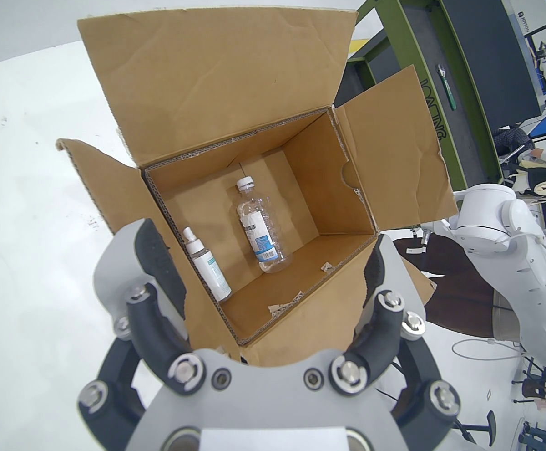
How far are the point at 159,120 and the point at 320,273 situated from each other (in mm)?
290

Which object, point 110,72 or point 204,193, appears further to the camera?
point 204,193

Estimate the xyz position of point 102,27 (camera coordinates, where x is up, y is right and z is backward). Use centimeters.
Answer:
(13.5, -11.7, -13.3)

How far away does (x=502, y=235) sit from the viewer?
31.0cm

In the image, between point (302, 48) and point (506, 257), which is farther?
point (506, 257)

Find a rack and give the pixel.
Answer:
(488, 52)

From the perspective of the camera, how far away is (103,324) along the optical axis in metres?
0.319

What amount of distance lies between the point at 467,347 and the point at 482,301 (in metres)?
2.333

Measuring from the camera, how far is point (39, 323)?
280 mm

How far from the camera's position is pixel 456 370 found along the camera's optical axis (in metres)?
1.999

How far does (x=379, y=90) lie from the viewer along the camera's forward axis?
0.310 m

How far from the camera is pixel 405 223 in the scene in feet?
1.199

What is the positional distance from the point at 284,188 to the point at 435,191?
27.4 centimetres

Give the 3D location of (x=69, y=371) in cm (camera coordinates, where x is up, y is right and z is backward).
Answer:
(-21.6, -30.1, -29.2)

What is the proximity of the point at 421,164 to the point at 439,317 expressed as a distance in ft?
2.215

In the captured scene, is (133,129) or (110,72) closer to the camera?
(110,72)

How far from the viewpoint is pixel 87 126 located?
0.322 meters

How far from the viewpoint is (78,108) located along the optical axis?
1.038ft

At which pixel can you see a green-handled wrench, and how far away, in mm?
(447, 88), 672 mm
